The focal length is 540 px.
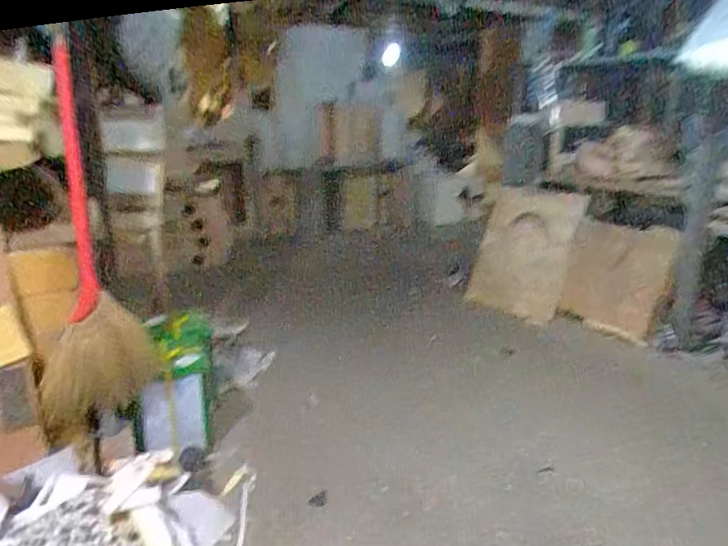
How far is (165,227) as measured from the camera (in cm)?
271.1

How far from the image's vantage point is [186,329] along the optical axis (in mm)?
2242

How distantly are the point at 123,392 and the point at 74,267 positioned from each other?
1.330ft

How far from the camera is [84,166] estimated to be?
4.903 ft

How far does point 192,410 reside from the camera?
1816 mm

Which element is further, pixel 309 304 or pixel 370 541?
pixel 309 304

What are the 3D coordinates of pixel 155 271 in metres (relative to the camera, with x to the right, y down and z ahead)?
(-0.958, -0.006, 2.502)

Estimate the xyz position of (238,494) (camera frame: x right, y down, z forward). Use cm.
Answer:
(-38.7, 68.2, 167.7)

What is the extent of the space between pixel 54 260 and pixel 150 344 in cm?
40.8

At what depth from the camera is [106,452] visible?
5.418ft

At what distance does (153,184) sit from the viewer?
2.311 meters

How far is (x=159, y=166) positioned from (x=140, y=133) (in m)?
0.144

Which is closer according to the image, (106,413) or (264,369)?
(106,413)

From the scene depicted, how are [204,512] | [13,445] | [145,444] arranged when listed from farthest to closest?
1. [145,444]
2. [204,512]
3. [13,445]

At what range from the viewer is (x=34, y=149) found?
142.4 centimetres

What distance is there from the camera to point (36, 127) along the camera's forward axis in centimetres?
142.2

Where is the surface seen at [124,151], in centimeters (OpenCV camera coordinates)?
(-100.0, -50.8, 227.5)

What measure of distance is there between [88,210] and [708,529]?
2049mm

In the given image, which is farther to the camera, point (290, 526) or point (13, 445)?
point (290, 526)

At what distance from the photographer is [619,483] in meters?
1.817

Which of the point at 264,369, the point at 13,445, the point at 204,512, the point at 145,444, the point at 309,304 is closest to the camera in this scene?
the point at 13,445

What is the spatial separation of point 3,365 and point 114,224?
0.919m

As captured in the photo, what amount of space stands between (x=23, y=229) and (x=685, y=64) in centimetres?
265.0
